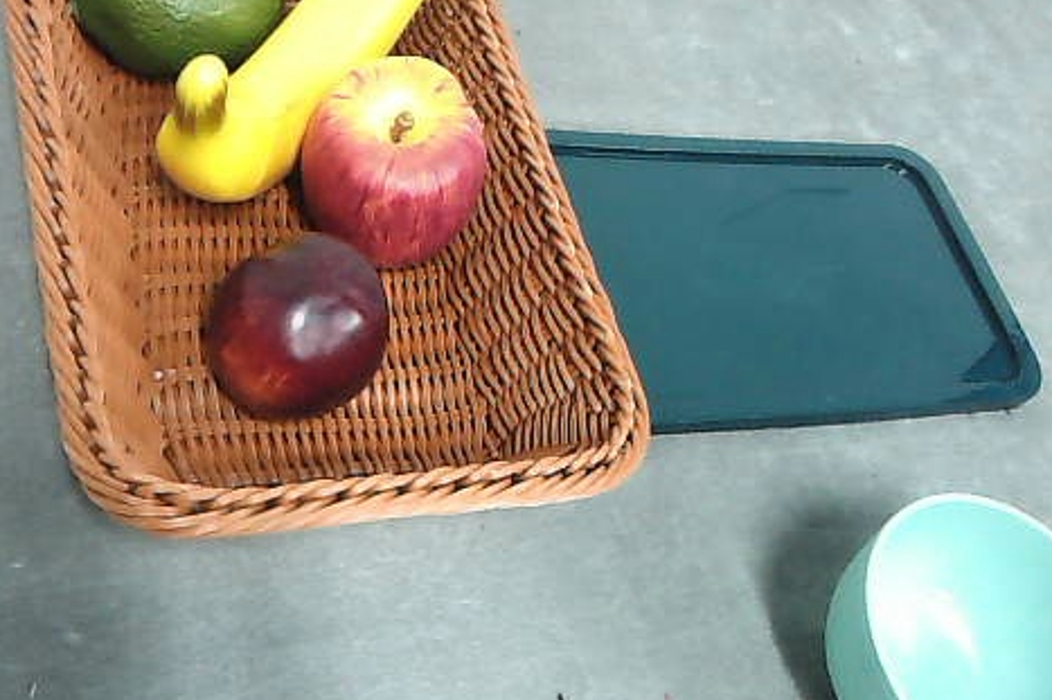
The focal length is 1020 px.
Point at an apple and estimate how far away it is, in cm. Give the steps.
Position in the image: (395, 158)
Edges: (317, 107), (476, 207)
Size in pixels = √((476 - 317)² + (207 - 107)²) = 188 px
True size ≈ 6.7 cm
Depth = focal length × true size / size in pixels = 1020 × 6.7 / 188 = 36.4 cm
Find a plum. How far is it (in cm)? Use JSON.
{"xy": [296, 325], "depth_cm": 32.8}
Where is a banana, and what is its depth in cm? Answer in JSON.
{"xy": [291, 68], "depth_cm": 38.8}
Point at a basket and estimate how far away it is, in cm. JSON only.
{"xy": [104, 386], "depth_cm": 30.9}
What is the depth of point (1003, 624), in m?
0.43
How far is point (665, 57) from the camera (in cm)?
55.3
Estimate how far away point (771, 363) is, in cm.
47.0
